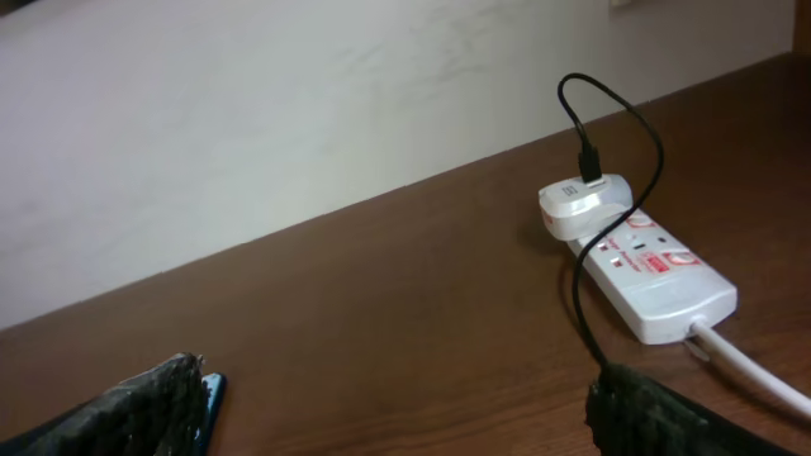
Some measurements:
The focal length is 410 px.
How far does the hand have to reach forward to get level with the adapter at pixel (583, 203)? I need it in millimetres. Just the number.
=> 242
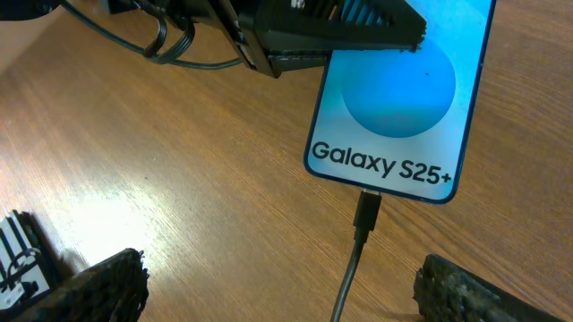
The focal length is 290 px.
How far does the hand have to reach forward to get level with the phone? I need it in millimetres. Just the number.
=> 72
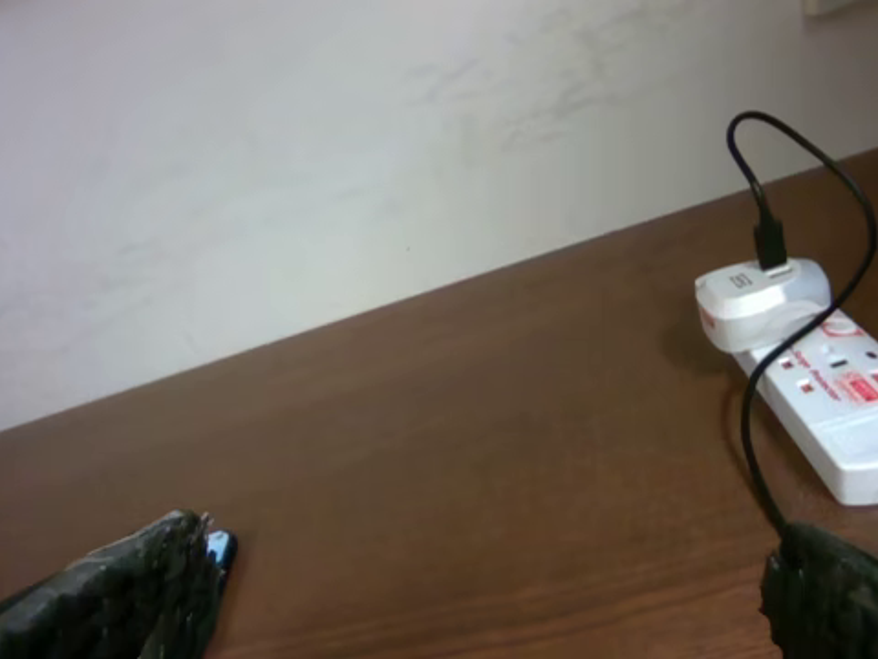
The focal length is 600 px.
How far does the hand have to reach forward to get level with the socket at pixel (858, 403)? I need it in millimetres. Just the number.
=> 173
